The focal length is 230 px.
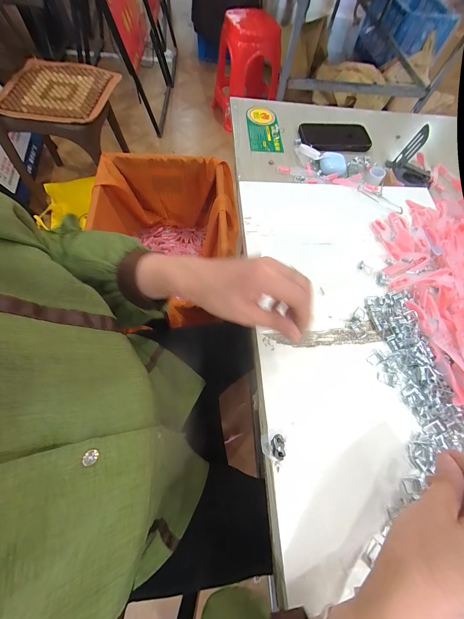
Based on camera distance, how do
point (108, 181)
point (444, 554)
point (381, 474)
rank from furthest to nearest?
point (108, 181) → point (381, 474) → point (444, 554)

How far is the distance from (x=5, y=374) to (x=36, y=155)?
65.64 inches

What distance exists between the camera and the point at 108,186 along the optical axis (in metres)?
0.89

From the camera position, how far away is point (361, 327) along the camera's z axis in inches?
12.40

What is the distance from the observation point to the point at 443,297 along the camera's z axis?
326 mm

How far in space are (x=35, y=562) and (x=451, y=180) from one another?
79.3cm

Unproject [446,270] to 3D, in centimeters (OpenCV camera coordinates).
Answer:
(30.6, -5.5, 33.2)

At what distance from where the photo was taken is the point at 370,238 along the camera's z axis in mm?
380

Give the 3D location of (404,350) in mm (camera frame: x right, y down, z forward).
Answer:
(223, 53, 301)

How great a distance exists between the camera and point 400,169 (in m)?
0.47

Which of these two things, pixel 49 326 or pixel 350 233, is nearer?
pixel 49 326

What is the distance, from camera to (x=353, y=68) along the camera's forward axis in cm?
155.0

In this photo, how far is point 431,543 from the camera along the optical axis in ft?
0.53

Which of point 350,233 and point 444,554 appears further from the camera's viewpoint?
point 350,233

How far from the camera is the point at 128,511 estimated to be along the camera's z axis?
0.19 metres

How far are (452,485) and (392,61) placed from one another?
8.841ft

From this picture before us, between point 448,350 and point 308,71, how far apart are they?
2596 mm

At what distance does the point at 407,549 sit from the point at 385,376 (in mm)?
167

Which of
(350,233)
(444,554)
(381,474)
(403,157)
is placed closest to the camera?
(444,554)

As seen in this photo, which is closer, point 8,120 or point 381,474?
point 381,474

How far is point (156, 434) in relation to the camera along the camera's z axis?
237mm

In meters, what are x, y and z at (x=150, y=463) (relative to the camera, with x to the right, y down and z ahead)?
(-0.076, 0.144, 0.217)

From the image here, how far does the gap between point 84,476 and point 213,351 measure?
1.406 feet
